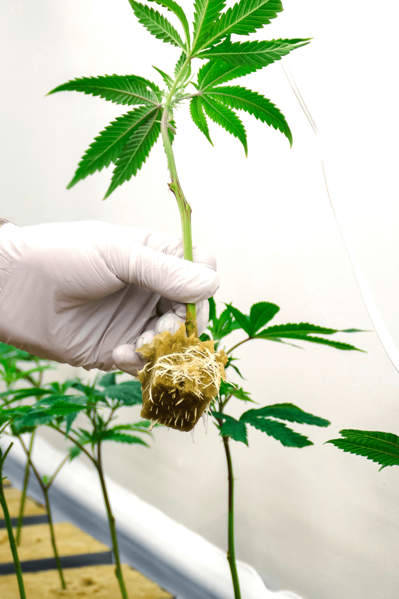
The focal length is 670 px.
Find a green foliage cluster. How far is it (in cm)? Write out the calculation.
Position in the image: (231, 390)
Opposite edges: (258, 302), (269, 436)
Size in pixels = sqrt((269 - 258)**2 + (436 - 302)**2) = 134 px
Physical size ~ 9.1 cm
Depth = focal length * physical size / size in pixels = 670 * 9.1 / 134 = 45.5 cm
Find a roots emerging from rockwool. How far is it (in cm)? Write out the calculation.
Position in the image: (180, 379)
Opposite edges: (168, 426), (191, 336)
Size in pixels = sqrt((191 - 168)**2 + (426 - 336)**2) = 93 px
Physical size ~ 4.3 cm
Depth = focal length * physical size / size in pixels = 670 * 4.3 / 93 = 31.0 cm
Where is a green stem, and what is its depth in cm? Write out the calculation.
Position in the image: (180, 197)
Opposite edges: (185, 61), (194, 334)
Size in pixels = sqrt((194 - 185)**2 + (334 - 61)**2) = 273 px
Physical size ~ 12.6 cm
Depth = focal length * physical size / size in pixels = 670 * 12.6 / 273 = 30.9 cm
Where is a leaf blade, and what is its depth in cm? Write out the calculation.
Position in the image: (253, 52)
Opposite edges: (197, 56), (308, 42)
Size in pixels = sqrt((308 - 197)**2 + (56 - 42)**2) = 112 px
Physical size ~ 5.1 cm
Depth = focal length * physical size / size in pixels = 670 * 5.1 / 112 = 30.5 cm
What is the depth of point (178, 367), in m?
0.299
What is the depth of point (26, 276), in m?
0.382
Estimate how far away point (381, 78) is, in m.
0.502
